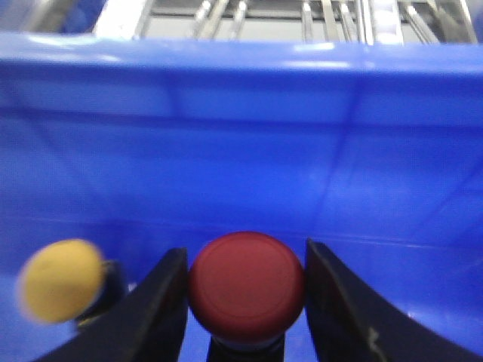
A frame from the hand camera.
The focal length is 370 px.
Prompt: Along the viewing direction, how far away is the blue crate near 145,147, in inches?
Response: 7.2

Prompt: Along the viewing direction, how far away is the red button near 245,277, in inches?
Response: 4.0

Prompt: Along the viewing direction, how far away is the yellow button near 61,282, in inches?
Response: 7.0

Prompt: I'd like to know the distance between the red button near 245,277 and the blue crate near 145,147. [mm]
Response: 103

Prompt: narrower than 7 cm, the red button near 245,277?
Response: yes

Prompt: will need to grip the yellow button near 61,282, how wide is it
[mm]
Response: 40

